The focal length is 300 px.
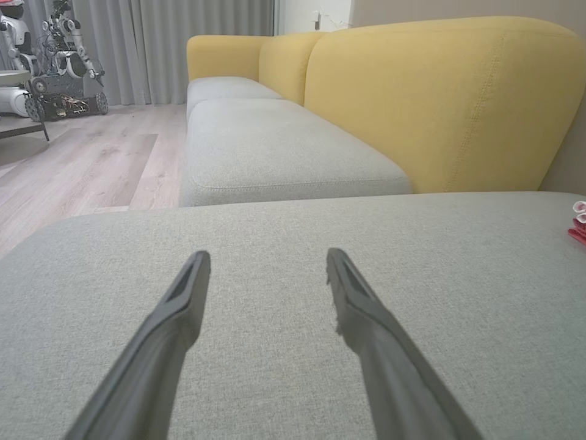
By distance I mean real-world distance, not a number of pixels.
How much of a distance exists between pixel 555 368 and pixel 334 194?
1.627 ft

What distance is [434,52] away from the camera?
0.750 meters

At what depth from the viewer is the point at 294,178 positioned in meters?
0.676

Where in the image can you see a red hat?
(8, 2)

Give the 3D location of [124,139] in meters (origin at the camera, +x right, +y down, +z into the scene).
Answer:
(-1.219, -0.589, 2.071)

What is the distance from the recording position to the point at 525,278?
0.341 meters

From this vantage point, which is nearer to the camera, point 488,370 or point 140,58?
point 488,370

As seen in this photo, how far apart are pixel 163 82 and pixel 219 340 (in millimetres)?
3718

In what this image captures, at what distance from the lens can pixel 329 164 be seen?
2.396 ft

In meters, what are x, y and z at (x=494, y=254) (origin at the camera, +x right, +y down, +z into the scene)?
(0.243, 0.042, 0.377)

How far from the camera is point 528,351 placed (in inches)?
10.29

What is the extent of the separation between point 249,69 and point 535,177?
8.008 ft

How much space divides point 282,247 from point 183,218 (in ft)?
0.557

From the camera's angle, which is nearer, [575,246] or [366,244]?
[366,244]

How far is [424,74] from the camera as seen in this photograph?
2.534 feet

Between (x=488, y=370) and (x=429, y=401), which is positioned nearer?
(x=429, y=401)

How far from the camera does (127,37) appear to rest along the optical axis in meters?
2.972

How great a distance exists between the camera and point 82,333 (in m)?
0.240
